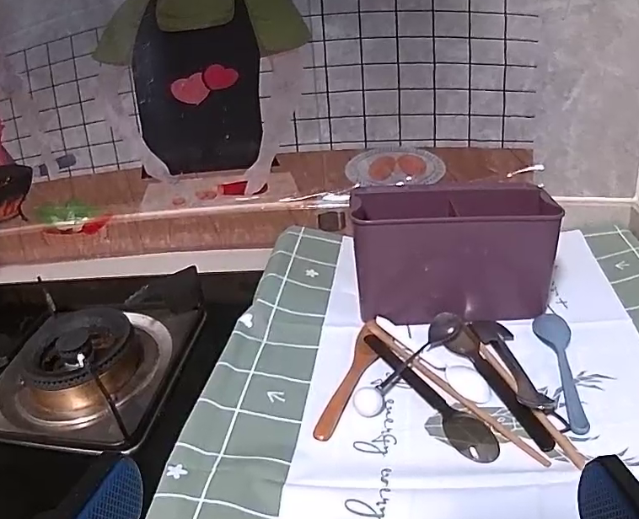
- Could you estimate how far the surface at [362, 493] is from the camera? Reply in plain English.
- From the viewpoint of this photo, the surface at [362, 493] is 11.9 in away.
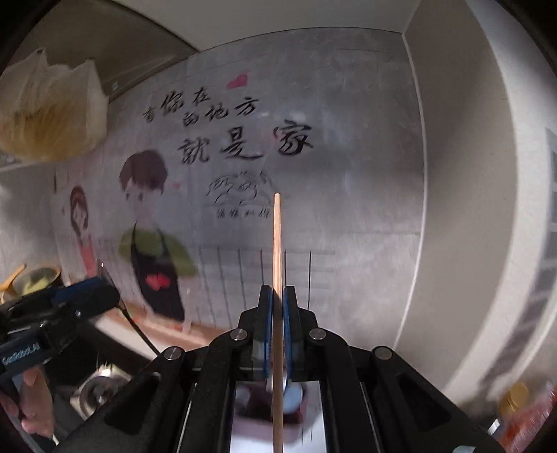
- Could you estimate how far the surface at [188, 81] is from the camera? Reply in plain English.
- From the viewpoint of this photo, the surface at [188, 81] is 11.7 in away.
